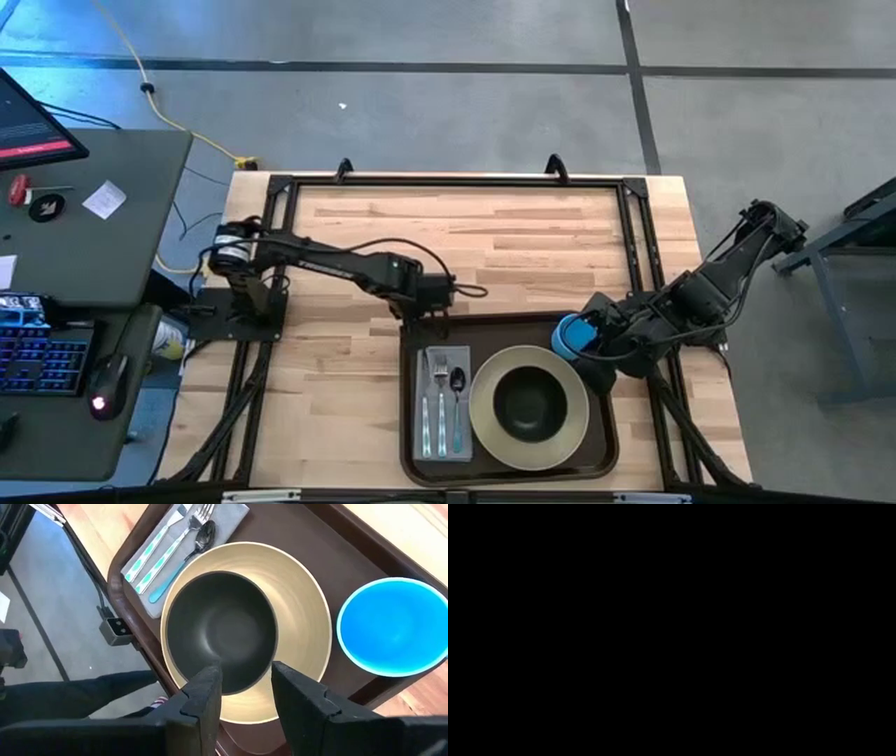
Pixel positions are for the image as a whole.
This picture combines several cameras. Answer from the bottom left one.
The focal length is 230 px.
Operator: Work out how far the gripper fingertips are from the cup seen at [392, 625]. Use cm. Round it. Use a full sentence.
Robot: Distance from the claw tips to the cup seen at [392, 625] is estimated at 24 centimetres.
